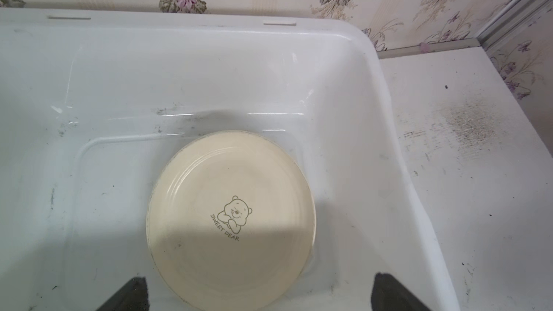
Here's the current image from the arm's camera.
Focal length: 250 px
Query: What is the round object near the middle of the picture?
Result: It is a cream plate with a small bear drawing on it.
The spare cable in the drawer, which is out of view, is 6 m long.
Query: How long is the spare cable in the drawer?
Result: 6 m
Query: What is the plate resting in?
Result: A white plastic tub
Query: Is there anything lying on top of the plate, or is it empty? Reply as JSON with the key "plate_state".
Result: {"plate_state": "empty"}
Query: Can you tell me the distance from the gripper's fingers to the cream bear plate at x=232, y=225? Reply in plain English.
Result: I estimate 17.8 cm.
